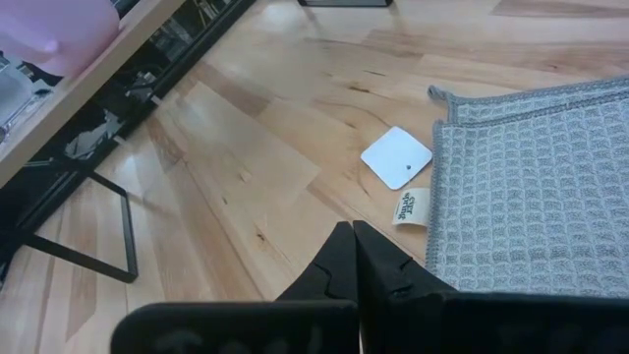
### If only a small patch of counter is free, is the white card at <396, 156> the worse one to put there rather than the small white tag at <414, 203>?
yes

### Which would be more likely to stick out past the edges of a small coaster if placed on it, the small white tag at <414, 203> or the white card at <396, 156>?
the white card

